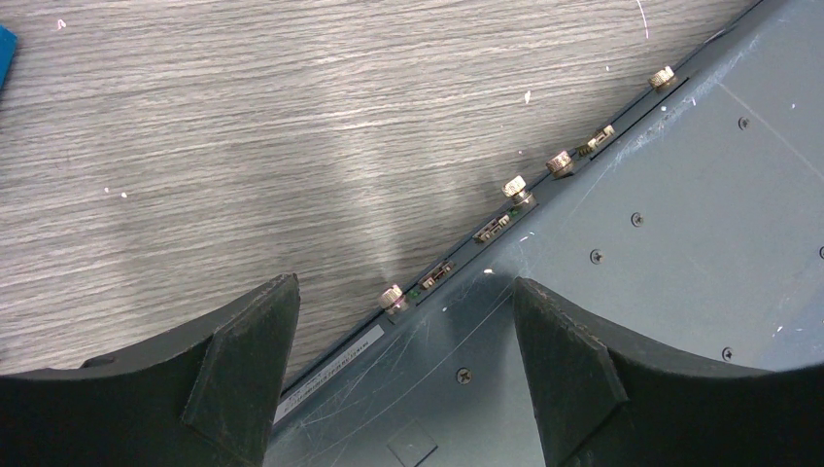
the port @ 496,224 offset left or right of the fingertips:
Right by 0.04 metres.
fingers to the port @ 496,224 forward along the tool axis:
0.03 metres.
